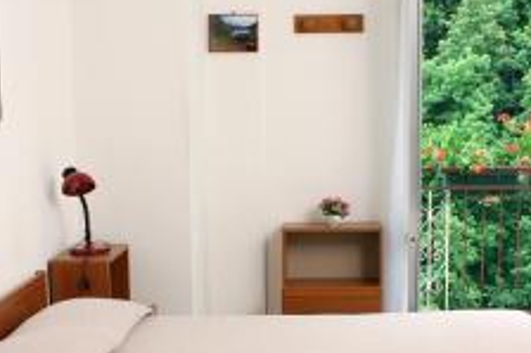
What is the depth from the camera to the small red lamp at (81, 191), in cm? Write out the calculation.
Edges: (73, 166), (89, 255)
True size parallel to the image plane ≈ 37.3 cm
Size in the image = √((89 − 73)² + (255 − 166)²) = 90 px
Focal length ≈ 1130 px
Depth = focal length × true size ÷ size in the image = 1130 × 37.3 ÷ 90 = 468.3 cm
